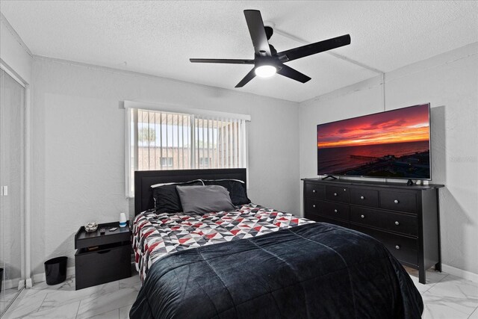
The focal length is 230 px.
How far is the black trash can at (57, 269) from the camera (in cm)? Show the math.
Edge pixels: (56, 257), (56, 284)
Real span ≈ 29.9 cm
Span in the image = 284 - 257 = 27 px
Distance from the camera = focal length × real span / span in the image = 230 × 29.9 / 27 = 254.7 cm
